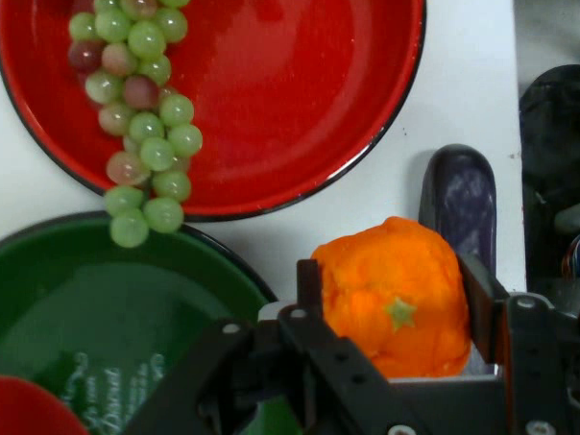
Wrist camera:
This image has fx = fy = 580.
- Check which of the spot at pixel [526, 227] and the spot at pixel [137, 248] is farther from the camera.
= spot at pixel [526, 227]
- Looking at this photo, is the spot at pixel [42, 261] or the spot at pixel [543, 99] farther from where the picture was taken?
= spot at pixel [543, 99]
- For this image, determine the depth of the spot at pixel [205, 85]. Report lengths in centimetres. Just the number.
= 34.8
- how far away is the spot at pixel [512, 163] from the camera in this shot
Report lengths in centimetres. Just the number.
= 34.0
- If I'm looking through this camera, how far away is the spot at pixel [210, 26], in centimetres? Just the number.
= 35.2
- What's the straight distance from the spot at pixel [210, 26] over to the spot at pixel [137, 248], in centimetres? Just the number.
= 14.0
